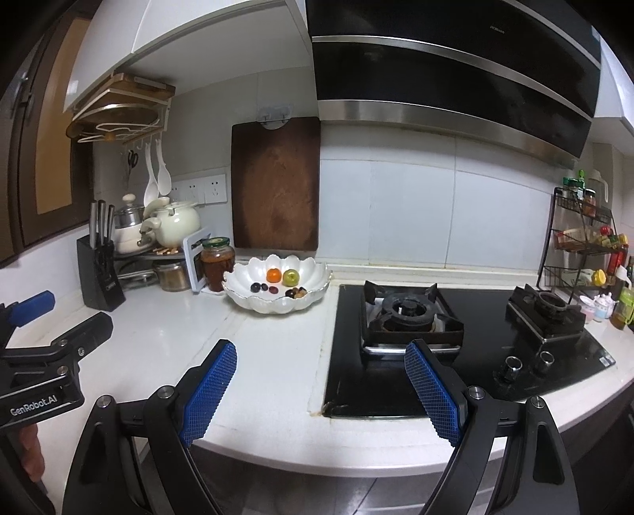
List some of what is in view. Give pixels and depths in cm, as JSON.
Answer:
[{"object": "black gas hob", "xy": [455, 337], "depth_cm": 40.5}]

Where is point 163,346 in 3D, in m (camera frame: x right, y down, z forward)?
(-0.337, 0.159, 0.428)

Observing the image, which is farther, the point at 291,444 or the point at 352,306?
the point at 352,306

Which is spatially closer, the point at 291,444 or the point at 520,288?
the point at 291,444

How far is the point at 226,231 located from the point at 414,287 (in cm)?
60.0

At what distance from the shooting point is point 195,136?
64.6cm

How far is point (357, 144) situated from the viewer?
614 millimetres

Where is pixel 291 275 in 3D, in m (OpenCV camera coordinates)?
(-0.079, 0.009, 0.673)

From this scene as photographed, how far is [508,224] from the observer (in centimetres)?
62.5

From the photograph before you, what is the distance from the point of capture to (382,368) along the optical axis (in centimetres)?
39.3

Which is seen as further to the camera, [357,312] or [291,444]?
[357,312]

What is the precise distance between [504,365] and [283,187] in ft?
2.246

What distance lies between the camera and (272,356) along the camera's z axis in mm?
431

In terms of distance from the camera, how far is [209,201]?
0.723m

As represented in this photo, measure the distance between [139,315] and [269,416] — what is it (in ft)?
1.587

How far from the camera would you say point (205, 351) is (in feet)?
1.405

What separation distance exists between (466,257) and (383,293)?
1.197 feet

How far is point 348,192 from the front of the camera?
26.42 inches
